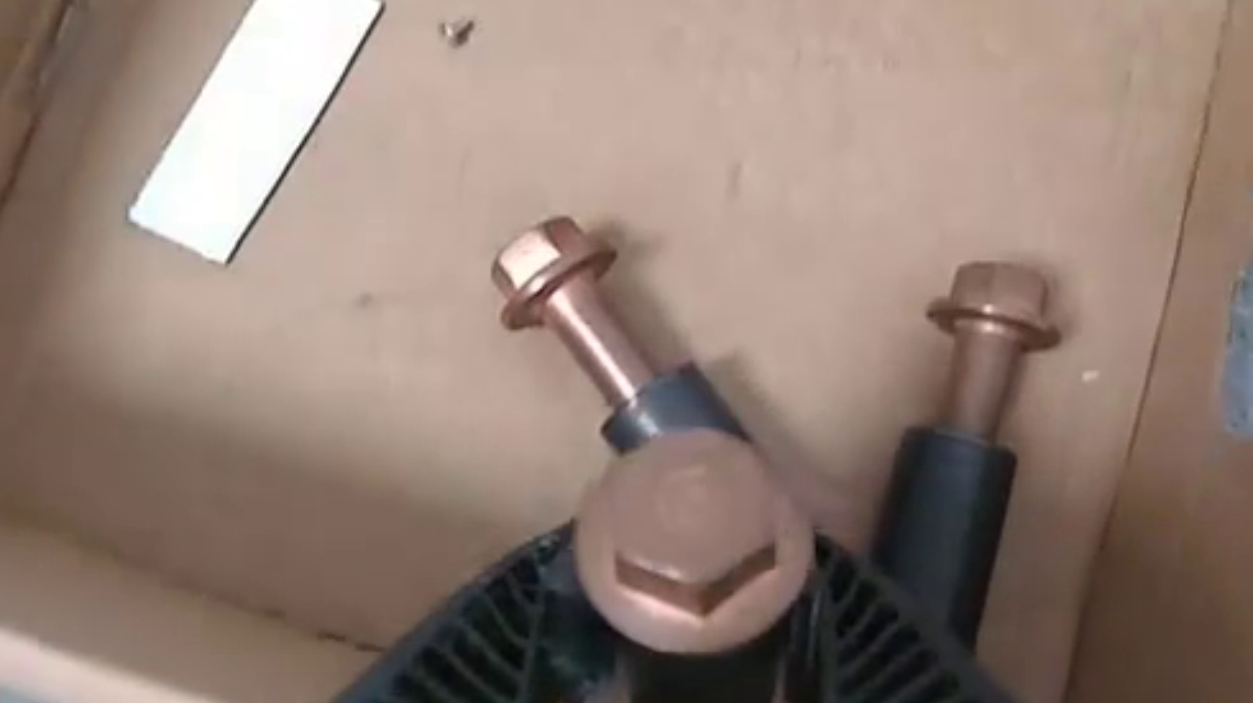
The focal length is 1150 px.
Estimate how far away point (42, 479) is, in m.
0.17
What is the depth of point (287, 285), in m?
0.18
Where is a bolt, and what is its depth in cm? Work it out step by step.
Position in the image: (993, 313)
Opposite edges: (988, 261), (1000, 421)
Size in the image = √((1000 − 988)² + (421 − 261)²) = 160 px
Real size ≈ 2.5 cm
Distance from the camera = focal length × real size / size in the image = 1150 × 2.5 / 160 = 18.0 cm
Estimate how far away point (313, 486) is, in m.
0.17
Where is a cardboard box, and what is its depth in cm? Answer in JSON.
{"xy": [845, 21], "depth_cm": 20.0}
